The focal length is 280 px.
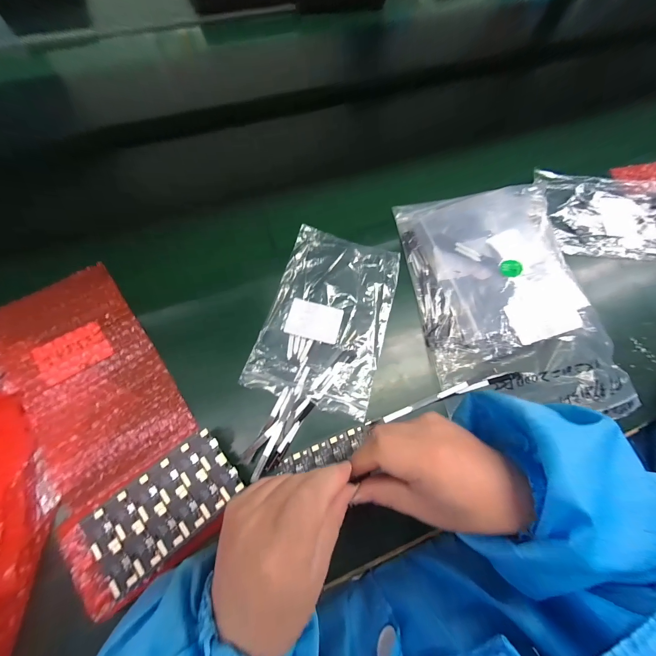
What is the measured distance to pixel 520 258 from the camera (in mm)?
358

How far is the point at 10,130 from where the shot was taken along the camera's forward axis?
0.71 m

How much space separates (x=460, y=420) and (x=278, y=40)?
0.96m

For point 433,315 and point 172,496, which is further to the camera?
point 433,315

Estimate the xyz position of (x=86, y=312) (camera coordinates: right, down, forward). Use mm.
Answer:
(-307, -19, 355)

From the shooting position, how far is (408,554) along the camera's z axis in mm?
278

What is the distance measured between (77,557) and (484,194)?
630mm

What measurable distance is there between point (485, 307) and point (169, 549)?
429 millimetres

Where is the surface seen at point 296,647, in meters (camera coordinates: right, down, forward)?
(-0.018, 0.186, 0.163)

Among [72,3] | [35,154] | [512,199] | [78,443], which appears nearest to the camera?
[78,443]

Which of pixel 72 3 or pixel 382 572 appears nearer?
pixel 382 572

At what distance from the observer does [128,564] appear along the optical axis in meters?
0.26

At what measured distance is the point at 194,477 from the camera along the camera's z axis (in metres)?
0.28

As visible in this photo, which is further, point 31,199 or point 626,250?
point 31,199

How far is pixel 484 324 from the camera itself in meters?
0.35

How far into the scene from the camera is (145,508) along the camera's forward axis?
27.1cm

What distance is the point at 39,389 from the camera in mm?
314

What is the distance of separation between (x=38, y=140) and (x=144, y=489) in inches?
40.22

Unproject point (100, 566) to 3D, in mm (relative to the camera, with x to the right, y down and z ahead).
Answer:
(-208, 218, 255)

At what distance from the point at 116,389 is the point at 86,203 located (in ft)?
2.89

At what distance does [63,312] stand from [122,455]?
0.20m

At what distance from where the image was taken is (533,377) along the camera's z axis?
329 mm

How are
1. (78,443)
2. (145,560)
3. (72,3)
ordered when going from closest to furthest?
(145,560)
(78,443)
(72,3)
